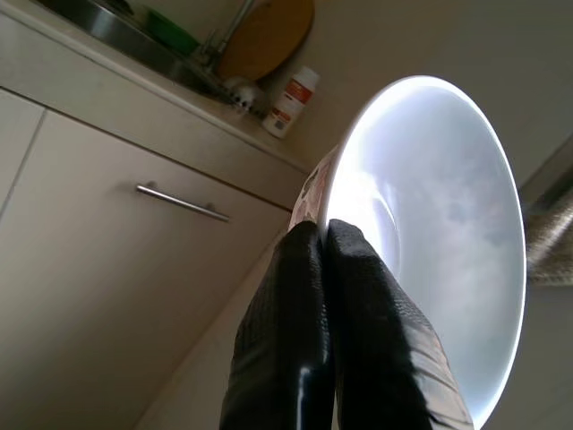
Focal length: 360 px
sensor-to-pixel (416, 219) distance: 177mm
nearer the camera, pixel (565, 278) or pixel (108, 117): pixel (565, 278)
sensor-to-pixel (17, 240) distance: 499mm
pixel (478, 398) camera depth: 149mm
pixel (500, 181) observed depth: 166mm
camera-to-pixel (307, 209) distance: 104mm
